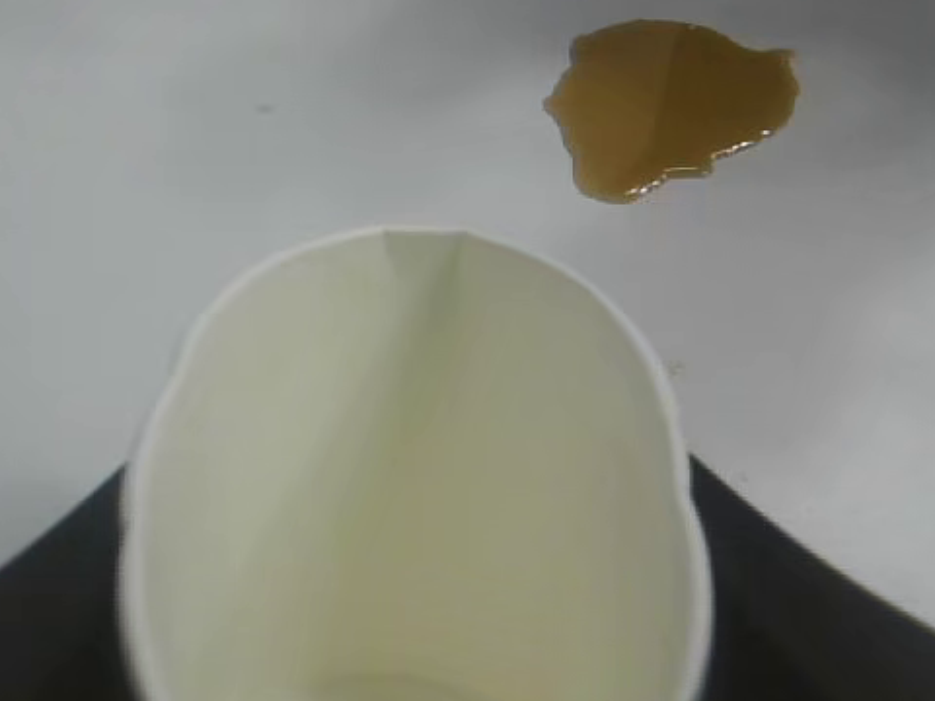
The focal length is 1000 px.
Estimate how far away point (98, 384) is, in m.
0.199
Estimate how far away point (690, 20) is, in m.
0.264
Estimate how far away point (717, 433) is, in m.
0.195
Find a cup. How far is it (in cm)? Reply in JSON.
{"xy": [411, 530], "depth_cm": 16.7}
